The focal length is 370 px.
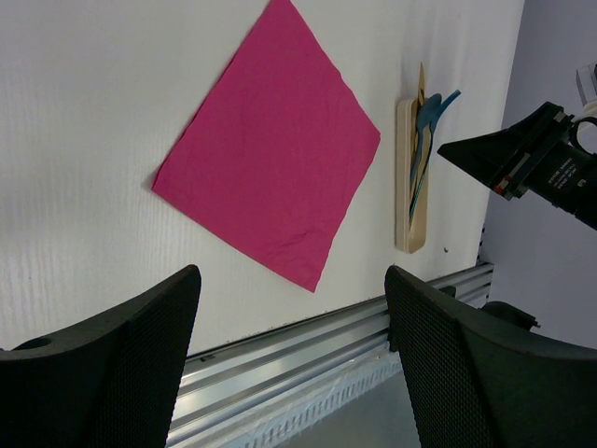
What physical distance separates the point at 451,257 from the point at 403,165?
0.26 m

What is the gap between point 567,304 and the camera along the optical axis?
0.72 m

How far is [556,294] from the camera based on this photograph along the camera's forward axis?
2.410 feet

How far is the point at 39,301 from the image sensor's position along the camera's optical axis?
22.4 centimetres

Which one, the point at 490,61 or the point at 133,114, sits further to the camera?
the point at 490,61

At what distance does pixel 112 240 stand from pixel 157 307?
17.1 cm

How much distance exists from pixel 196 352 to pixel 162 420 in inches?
8.67

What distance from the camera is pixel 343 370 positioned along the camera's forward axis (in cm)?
47.1

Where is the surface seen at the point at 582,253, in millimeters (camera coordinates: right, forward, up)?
(544, 696, -53)

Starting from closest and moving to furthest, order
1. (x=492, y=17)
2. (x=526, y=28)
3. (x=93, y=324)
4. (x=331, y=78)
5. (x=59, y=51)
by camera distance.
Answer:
(x=93, y=324)
(x=59, y=51)
(x=331, y=78)
(x=492, y=17)
(x=526, y=28)

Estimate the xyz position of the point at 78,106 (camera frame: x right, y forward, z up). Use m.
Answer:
(-0.132, 0.218, 0.071)

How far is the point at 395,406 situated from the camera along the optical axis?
0.60m

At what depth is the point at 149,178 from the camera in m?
0.26

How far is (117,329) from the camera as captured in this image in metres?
0.08

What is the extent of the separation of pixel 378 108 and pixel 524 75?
0.51 meters

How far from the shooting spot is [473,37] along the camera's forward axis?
53.7cm

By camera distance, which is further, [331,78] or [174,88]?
[331,78]

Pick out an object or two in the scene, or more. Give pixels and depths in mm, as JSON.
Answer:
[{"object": "beige strip", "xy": [410, 225], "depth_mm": 489}]
